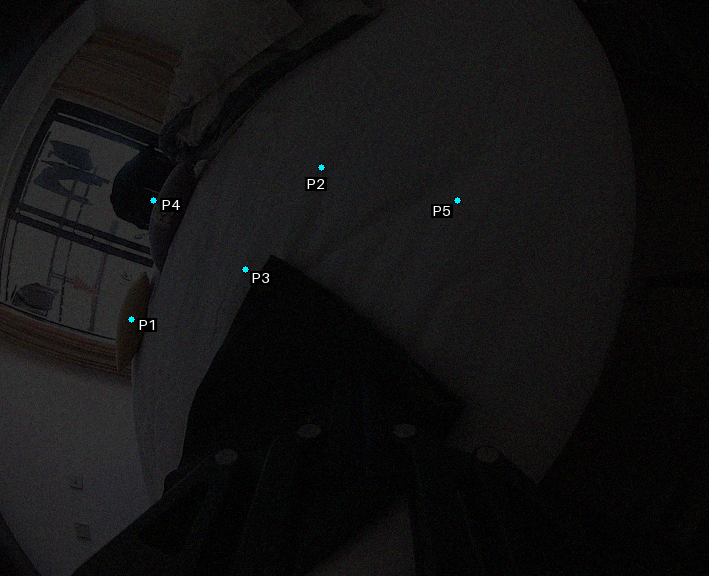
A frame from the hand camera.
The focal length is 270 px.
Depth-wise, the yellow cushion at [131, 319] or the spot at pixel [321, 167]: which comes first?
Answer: That's the spot at pixel [321, 167].
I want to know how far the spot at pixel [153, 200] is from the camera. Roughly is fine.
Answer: Roughly 1676 millimetres from the viewpoint.
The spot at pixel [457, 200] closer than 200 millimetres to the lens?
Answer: Yes
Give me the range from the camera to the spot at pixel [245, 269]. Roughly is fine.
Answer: Somewhere near 275 millimetres.
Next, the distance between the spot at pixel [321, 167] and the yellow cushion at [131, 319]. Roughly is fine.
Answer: Best guess: 1123 millimetres.
